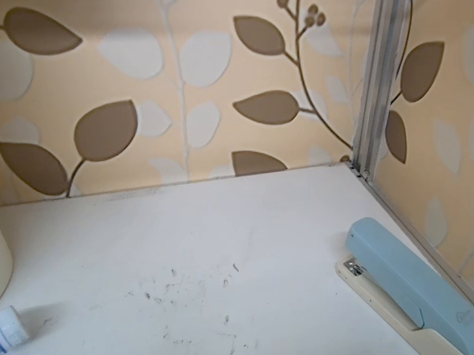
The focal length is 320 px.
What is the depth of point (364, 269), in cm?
35.0
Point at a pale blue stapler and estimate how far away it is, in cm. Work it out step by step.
Position in the image: (417, 302)
Endpoints: (389, 323), (436, 273)
Span in pixels = √((436 - 389)² + (323 - 273)²) = 69 px
Real span ≈ 6.3 cm
Depth = focal length · real span / span in pixels = 320 · 6.3 / 69 = 29.2 cm
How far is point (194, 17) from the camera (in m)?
0.437
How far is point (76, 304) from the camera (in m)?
0.338
